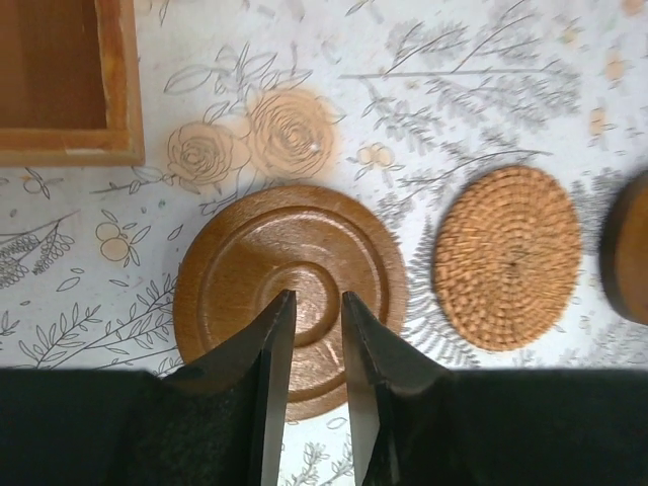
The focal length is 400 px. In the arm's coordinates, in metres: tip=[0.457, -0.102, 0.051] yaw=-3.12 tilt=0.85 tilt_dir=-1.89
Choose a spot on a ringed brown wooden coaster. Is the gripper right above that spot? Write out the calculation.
Ringed brown wooden coaster: at (624, 242)
Where the gripper would land: (292, 283)
Error right in the picture ≈ 0.218 m
Error up in the picture ≈ 0.014 m
Picture right, in the arm's axes = (cos(yaw), sin(yaw)) = (cos(-3.12), sin(-3.12)) = (-1.000, -0.022)
Picture up, in the arm's axes = (-sin(yaw), cos(yaw)) = (0.022, -1.000)
Move = error right · picture right + error up · picture up = 0.218 · (-1.000, -0.022) + 0.014 · (0.022, -1.000) = (-0.218, -0.019) m
Goal = tip + move = (0.457, -0.102) + (-0.218, -0.019) = (0.239, -0.121) m
Distance to move = √((-0.218)² + (-0.019)²) = 0.219 m
Lined up (within 0.02 m)? 0.219 ≥ 0.02, so no
